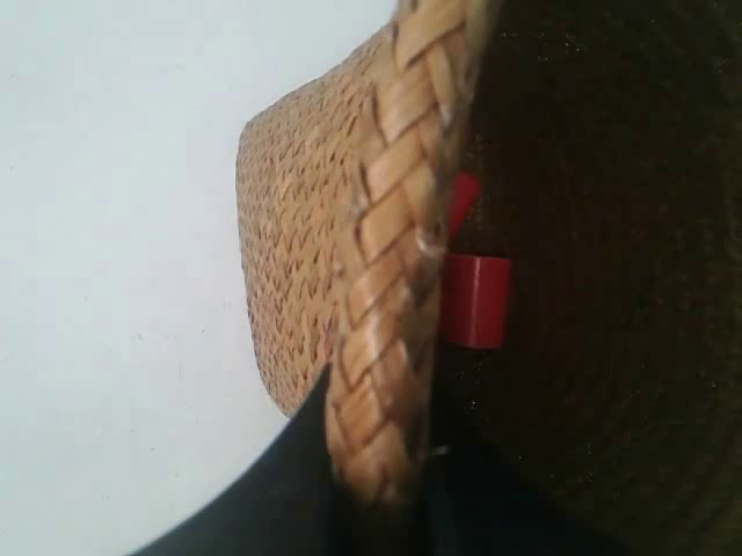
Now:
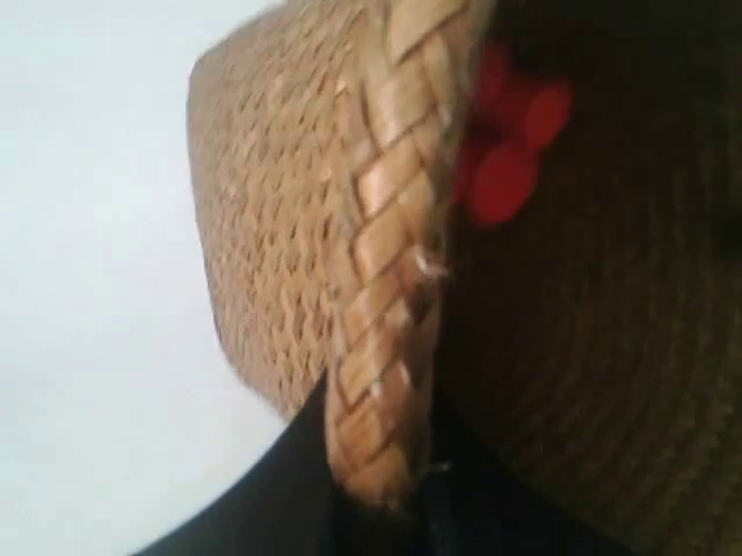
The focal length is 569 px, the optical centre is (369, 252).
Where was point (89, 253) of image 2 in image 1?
[71, 250]
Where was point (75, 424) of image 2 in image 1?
[49, 475]
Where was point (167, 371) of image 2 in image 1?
[157, 411]
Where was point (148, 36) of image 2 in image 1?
out of view
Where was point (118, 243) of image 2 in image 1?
[107, 240]
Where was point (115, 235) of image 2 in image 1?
[103, 228]
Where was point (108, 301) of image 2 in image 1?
[92, 317]
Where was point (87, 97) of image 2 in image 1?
[75, 30]
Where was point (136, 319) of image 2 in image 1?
[124, 342]
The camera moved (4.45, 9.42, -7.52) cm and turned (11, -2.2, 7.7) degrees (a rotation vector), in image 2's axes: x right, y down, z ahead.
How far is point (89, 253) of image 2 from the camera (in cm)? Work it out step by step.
In image 1: (71, 250)
Lens distortion: small
Without the rotation = (71, 250) rotated by (-11, 2.2, -7.7) degrees = (101, 398)
Parallax in y = 398 - 253 = 145 px
Pixels from centre = 398 - 252 = 146 px
Depth = (focal length × move down - pixels from centre × move ahead) / parallax = (569 × 9.42 - 146 × (-7.52)) / 145 = (5359.98 - (-1097.92)) / 145 = 6457.9 / 145 = 44.5 cm
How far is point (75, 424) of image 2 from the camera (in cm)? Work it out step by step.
In image 1: (49, 475)
Lens distortion: small
Without the rotation = (49, 475) rotated by (-11, 2.2, -7.7) degrees = (87, 652)
Parallax in y = 652 - 424 = 228 px
Pixels from centre = 652 - 252 = 400 px
Depth = (focal length × move down - pixels from centre × move ahead) / parallax = (569 × 9.42 - 400 × (-7.52)) / 228 = (5359.98 - (-3008)) / 228 = 8367.98 / 228 = 36.7 cm
